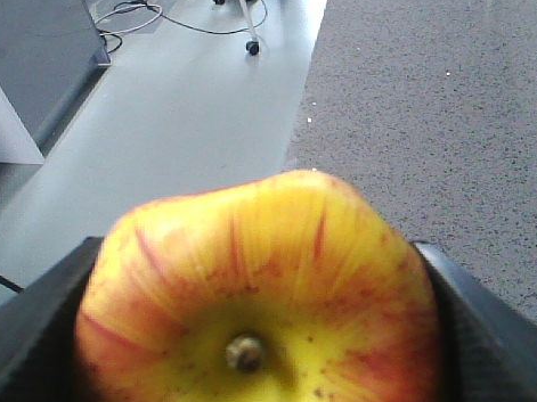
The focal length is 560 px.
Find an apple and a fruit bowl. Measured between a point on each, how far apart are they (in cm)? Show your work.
Apple: pixel (258, 305), depth ≈ 8.9 cm
Fruit bowl: pixel (0, 374), depth ≈ 7.0 cm
Offset in the image plane ≈ 3.2 cm
Depth offset = 8.9 - 7.0 = 1.9 cm
Total distance = √(offset in the image plane² + depth offset²) = √(3.2² + 1.9²) = 3.7 cm
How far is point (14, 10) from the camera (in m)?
1.938
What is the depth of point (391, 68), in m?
0.759
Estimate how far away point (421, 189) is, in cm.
59.4
